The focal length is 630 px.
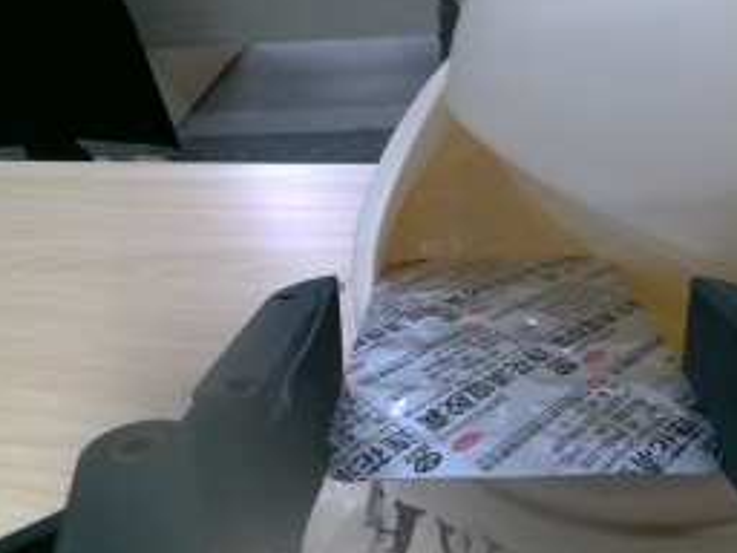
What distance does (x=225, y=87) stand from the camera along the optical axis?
6.504 ft

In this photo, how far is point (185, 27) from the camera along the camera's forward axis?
1.659m

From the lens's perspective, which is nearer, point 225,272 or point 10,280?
point 225,272

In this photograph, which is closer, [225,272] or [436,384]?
[436,384]

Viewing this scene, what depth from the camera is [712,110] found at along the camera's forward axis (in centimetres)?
10.2

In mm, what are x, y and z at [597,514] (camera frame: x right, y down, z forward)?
(44, 46, 114)

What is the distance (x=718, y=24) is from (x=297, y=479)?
3.91 inches

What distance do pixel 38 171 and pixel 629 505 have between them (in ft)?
1.752

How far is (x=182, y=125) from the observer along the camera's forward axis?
6.146 feet

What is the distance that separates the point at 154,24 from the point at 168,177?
4.422 ft

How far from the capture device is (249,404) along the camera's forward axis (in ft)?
0.233

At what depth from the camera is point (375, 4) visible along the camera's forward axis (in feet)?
5.146

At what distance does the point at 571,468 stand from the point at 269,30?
1.719 meters

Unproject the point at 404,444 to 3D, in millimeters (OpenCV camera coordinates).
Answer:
(5, 23, 84)

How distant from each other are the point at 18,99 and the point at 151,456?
148.4 cm

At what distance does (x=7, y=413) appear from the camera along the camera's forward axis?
0.353 metres

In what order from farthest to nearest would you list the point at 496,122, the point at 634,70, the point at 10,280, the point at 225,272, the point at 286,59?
the point at 286,59, the point at 10,280, the point at 225,272, the point at 496,122, the point at 634,70

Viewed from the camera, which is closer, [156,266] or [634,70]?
[634,70]

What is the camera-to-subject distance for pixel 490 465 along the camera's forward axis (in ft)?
0.264

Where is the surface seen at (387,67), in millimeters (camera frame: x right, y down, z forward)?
(62, -618, 1869)

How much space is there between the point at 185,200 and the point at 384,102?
135.3cm

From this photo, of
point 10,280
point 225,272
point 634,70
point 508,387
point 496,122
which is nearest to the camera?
point 508,387

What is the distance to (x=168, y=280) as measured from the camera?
0.402 m
